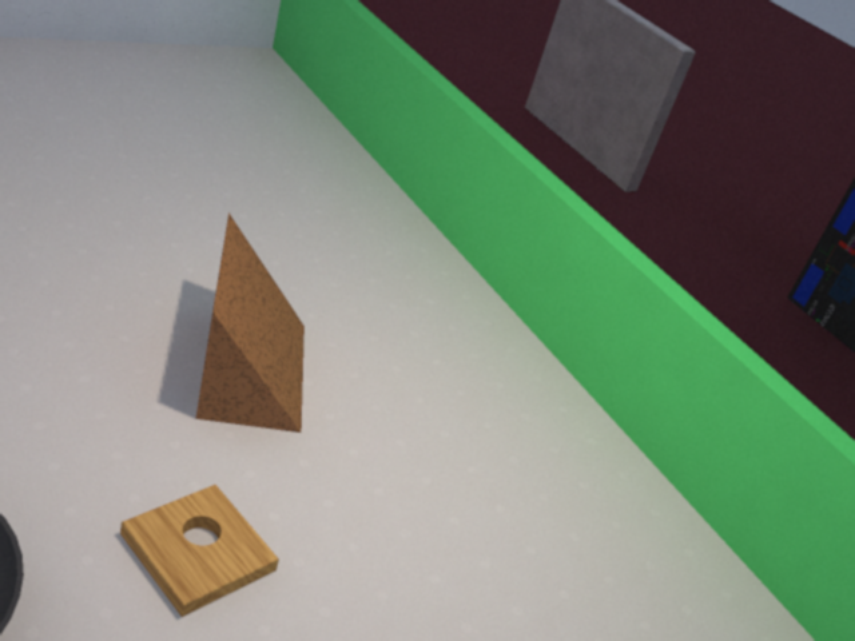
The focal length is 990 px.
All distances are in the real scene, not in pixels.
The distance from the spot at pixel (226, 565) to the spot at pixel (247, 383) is 13.3 centimeters.
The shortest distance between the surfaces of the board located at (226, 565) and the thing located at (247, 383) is 6.7 centimeters.
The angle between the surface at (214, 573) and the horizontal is 0°.
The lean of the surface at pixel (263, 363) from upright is 39°.
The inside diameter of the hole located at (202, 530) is 2.2 centimeters.
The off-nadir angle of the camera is 56°.
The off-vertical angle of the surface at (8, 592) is 37°.
